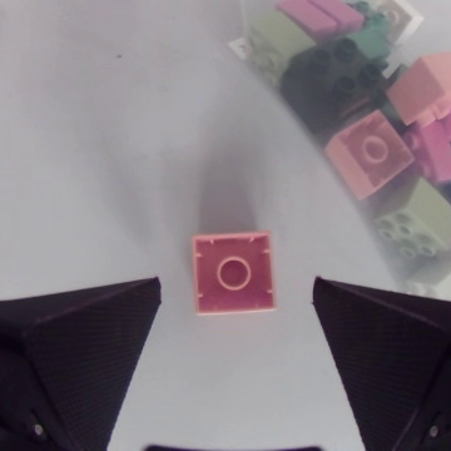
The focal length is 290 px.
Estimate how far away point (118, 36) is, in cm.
15.8
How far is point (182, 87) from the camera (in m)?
0.15
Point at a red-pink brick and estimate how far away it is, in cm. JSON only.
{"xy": [233, 272], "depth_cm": 11.1}
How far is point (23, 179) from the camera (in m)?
0.13
